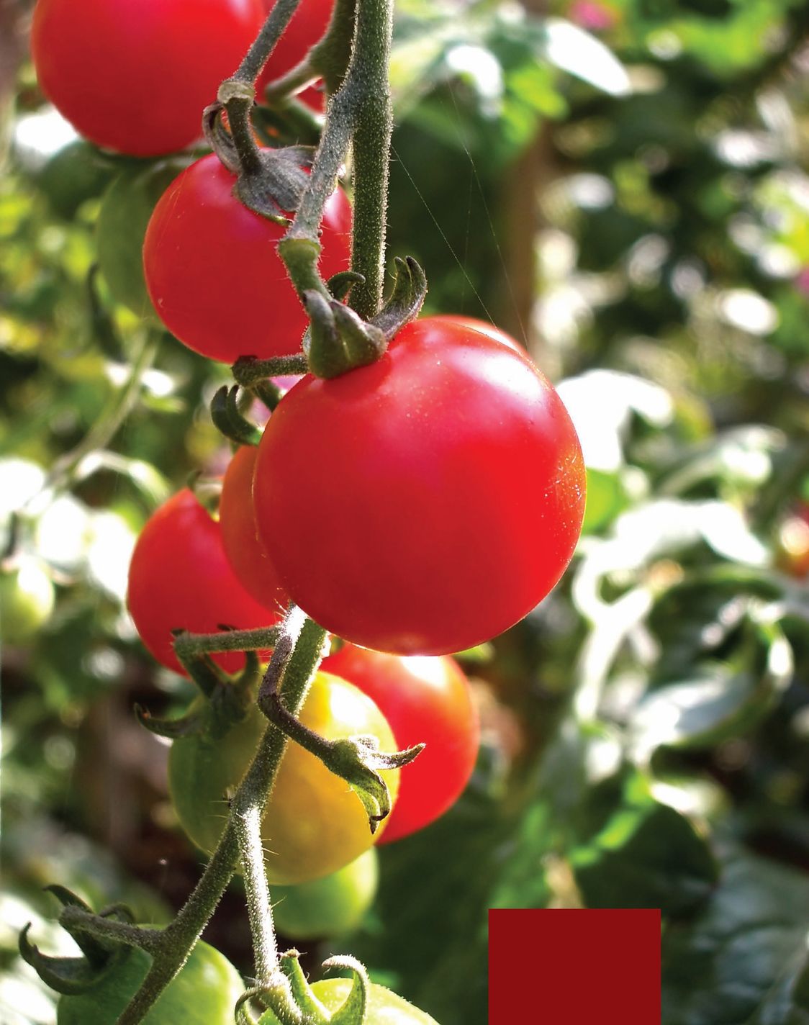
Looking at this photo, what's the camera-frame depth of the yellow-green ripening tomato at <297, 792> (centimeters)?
Approx. 19.3 centimeters
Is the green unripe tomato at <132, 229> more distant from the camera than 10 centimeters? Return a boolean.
True
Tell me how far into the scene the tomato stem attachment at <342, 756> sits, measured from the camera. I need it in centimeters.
Approx. 17.2 centimeters
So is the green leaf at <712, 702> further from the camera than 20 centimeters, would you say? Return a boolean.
True
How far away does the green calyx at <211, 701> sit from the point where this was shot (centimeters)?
Approx. 19.7 centimeters
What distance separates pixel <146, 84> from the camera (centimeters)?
Approx. 21.3 centimeters
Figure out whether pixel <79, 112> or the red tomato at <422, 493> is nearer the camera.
The red tomato at <422, 493>
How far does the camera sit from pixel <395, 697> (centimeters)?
Approx. 21.8 centimeters
